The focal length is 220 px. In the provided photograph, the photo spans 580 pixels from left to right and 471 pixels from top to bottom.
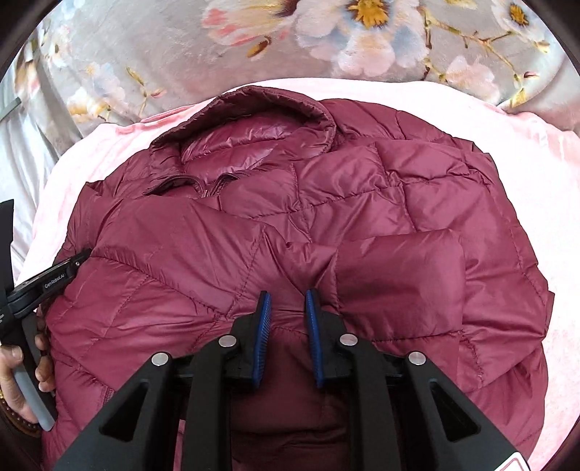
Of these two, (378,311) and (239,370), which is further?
(378,311)

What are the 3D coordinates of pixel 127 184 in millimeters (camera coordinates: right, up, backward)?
(-232, 82, -248)

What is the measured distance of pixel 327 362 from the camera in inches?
2.67

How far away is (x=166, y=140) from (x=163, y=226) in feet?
0.605

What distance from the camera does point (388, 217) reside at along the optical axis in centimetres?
11.8

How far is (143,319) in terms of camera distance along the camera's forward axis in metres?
0.102

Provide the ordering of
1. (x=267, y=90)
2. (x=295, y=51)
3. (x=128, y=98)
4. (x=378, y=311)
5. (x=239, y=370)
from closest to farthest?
(x=239, y=370), (x=378, y=311), (x=267, y=90), (x=295, y=51), (x=128, y=98)

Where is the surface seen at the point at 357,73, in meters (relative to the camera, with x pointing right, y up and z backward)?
(0.118, 0.301, -0.303)

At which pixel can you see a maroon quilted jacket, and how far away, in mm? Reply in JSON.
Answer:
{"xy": [290, 225], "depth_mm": 136}

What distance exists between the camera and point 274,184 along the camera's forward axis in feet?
0.490

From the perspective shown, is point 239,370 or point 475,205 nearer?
point 239,370

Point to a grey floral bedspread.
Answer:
[181,47]

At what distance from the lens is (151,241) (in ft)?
0.438

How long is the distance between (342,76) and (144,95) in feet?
1.437

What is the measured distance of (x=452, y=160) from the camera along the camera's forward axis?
0.379ft

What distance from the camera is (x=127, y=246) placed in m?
0.134

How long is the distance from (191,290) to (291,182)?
0.092 m

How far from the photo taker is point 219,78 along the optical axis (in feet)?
1.088

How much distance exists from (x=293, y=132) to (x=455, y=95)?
0.320 meters
